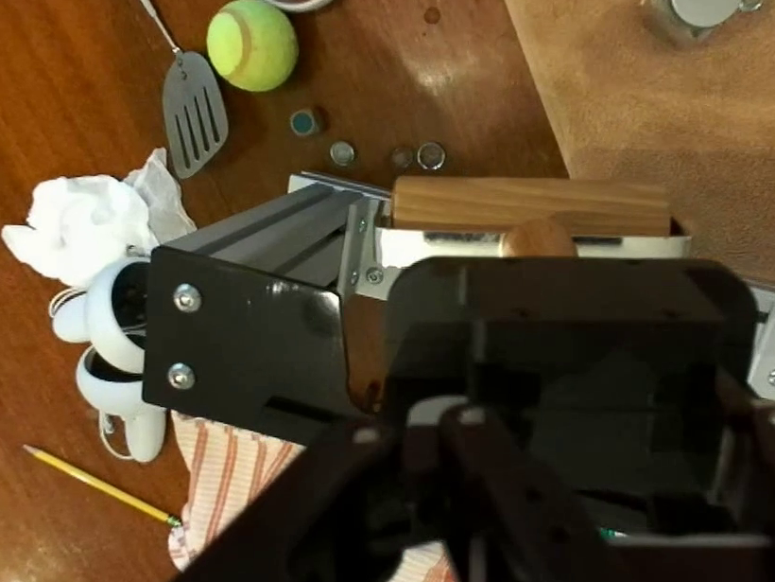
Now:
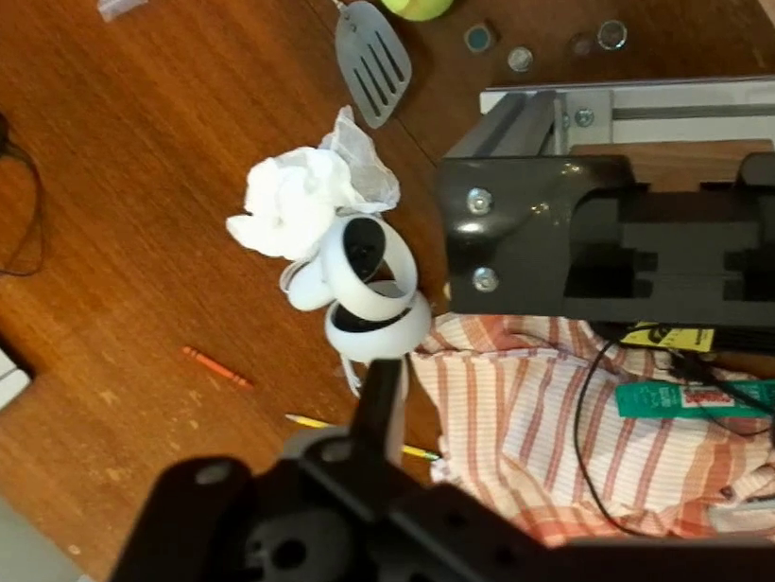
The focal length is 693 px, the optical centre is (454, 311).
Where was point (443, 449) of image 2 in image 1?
[185, 518]
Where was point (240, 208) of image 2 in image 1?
[23, 219]
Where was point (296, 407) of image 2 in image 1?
[38, 439]
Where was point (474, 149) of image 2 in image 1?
[203, 243]
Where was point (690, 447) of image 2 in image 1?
[422, 568]
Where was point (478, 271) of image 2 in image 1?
[175, 365]
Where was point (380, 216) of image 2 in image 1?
hidden
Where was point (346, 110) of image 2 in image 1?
[160, 152]
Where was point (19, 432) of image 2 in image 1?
out of view
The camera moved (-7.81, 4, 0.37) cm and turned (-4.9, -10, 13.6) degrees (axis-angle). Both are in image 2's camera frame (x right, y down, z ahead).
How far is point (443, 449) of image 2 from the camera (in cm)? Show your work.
Match in image 1: (185, 518)
Lens distortion: small
With the camera's turn undone = (185, 518) rotated by (4.9, 10, -13.6) degrees = (365, 487)
Disparity in x = 365 - 443 = -78 px
Pixels from centre = 365 - 454 = -89 px
Depth = (focal length × move right - pixels from centre × move ahead) / disparity = (693 × (-7.81) - (-89) × 0.37) / (-78) = (-5412.33 - (-32.93)) / (-78) = -5379.4 / (-78) = 69.0 cm
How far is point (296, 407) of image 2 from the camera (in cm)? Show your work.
Match in image 1: (38, 439)
Lens distortion: small
With the camera's turn undone = (38, 439) rotated by (4.9, 10, -13.6) degrees = (223, 443)
Disparity in x = 223 - 296 = -73 px
Pixels from centre = 223 - 454 = -231 px
Depth = (focal length × move right - pixels from centre × move ahead) / disparity = (693 × (-7.81) - (-231) × 0.37) / (-73) = (-5412.33 - (-85.47)) / (-73) = -5326.86 / (-73) = 73.0 cm
